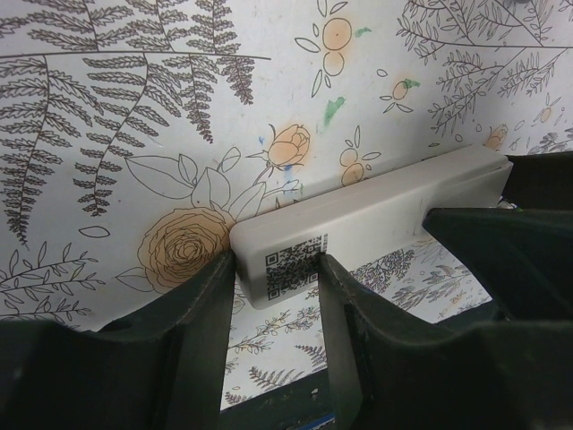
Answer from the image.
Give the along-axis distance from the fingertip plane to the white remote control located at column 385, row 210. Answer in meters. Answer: The along-axis distance from the fingertips to the white remote control located at column 385, row 210 works out to 0.019 meters.
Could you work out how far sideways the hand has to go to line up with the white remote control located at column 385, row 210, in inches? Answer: The TCP must translate sideways to align with the white remote control located at column 385, row 210, by 1.9 inches to the right.
